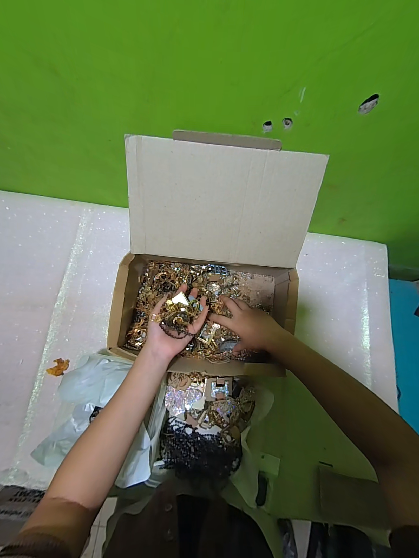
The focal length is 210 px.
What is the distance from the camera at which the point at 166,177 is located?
344 mm

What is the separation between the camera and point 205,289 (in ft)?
1.586

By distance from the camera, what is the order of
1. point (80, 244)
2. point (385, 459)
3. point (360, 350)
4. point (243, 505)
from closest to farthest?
point (385, 459) < point (243, 505) < point (360, 350) < point (80, 244)

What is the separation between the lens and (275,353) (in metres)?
0.342

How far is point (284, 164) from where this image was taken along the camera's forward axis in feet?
1.068

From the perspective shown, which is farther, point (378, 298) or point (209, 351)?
point (378, 298)

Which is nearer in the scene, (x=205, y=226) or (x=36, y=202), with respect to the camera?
(x=205, y=226)

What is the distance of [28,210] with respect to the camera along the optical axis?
51.2cm

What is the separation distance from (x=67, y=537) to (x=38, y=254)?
504mm

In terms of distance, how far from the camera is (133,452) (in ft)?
1.188

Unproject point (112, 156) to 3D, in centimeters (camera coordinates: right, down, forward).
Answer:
(-17.5, -22.1, 37.7)

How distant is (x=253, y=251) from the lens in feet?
1.273

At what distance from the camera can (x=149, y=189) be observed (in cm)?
35.4

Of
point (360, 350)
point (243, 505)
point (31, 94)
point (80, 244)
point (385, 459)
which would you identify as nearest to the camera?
point (385, 459)

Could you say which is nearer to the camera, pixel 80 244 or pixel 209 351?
pixel 209 351

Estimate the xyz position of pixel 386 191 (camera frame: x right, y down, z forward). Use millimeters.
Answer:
(321, -160, 379)

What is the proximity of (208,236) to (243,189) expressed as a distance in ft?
0.324

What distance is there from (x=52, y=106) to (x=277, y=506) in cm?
77.8

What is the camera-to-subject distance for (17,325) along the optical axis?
18.15 inches

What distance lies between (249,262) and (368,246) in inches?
13.69

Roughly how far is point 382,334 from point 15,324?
81.8 centimetres

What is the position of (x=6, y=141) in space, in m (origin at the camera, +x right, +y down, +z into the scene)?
(-0.365, -0.248, 0.375)

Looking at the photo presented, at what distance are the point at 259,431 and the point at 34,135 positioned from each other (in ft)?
2.144
